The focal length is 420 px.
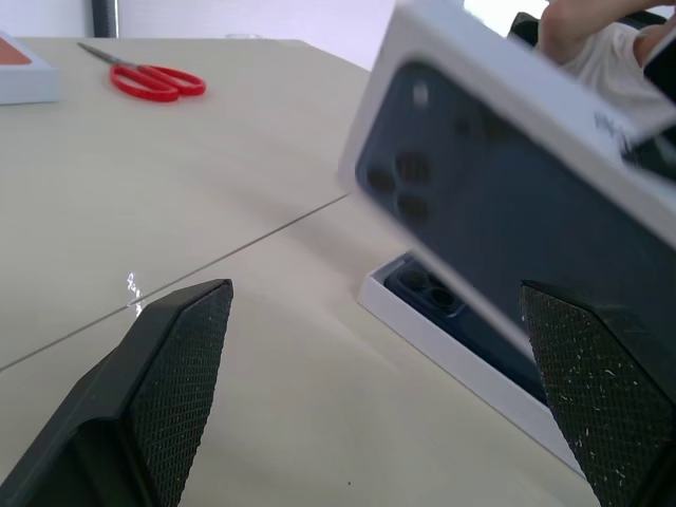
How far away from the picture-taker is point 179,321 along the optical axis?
0.07m

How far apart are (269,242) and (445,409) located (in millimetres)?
151

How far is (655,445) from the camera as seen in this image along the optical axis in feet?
0.20

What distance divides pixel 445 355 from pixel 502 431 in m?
0.05

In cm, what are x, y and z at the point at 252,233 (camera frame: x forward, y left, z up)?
(28.6, 5.9, 1.5)

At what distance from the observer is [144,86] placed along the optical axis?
1.434 ft

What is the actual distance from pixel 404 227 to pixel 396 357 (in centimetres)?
8.1

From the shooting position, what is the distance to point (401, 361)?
0.752 ft

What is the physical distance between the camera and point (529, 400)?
0.21 meters

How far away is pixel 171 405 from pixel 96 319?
0.533 feet

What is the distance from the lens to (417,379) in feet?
0.73

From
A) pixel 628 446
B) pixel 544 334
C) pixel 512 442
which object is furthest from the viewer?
pixel 512 442

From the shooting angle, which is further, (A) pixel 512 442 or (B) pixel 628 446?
(A) pixel 512 442

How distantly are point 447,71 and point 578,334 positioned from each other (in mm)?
97

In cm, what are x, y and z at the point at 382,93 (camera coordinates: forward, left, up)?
(15.7, -1.6, 6.1)

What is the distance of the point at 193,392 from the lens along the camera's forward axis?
76mm

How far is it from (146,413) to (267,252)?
21.5cm

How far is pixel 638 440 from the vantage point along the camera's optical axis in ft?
0.20

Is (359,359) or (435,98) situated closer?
(435,98)

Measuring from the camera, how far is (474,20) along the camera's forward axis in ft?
0.50

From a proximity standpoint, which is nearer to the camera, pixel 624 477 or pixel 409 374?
pixel 624 477

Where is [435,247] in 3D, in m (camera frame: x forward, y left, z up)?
(0.182, -0.042, 0.003)

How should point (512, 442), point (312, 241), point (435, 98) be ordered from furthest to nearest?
1. point (312, 241)
2. point (512, 442)
3. point (435, 98)
